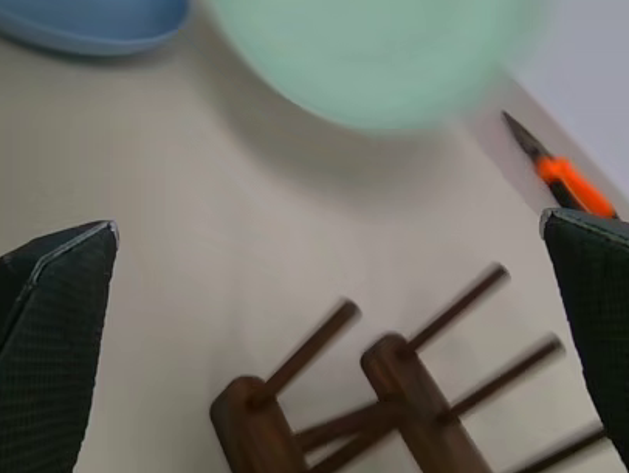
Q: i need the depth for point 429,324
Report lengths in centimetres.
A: Roughly 30.8 cm from the viewpoint.
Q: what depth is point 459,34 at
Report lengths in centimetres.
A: It's about 34.6 cm away.
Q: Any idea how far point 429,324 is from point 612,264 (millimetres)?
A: It comes to 227 mm.
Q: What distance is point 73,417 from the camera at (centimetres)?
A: About 8.0 cm from the camera.
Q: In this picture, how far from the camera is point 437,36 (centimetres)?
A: Around 34.6 cm.
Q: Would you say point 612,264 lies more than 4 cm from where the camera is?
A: yes
